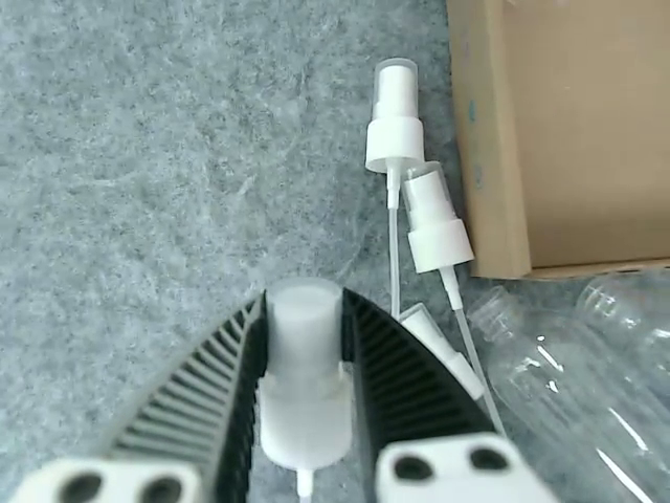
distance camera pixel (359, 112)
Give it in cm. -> 18.9cm.
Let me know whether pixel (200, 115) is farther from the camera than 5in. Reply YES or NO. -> YES
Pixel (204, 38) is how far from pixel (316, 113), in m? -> Estimated: 0.056m.
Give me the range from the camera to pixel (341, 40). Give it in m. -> It's about 0.190m away.
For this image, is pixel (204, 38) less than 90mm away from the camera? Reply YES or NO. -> NO
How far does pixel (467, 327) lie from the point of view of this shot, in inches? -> About 7.3in.
